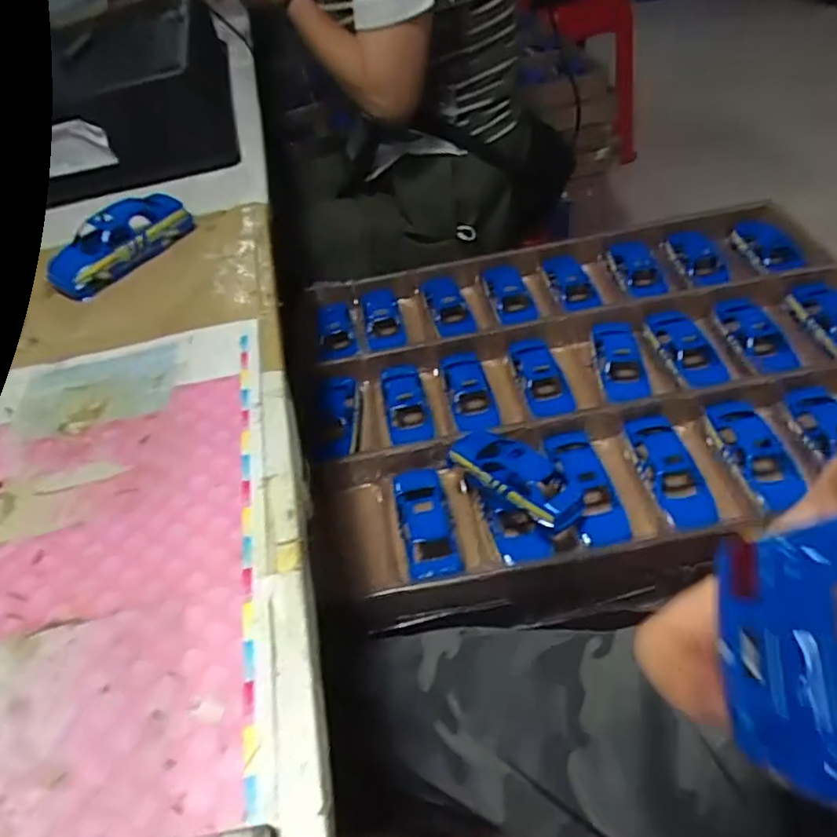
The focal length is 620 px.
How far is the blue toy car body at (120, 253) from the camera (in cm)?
54.4
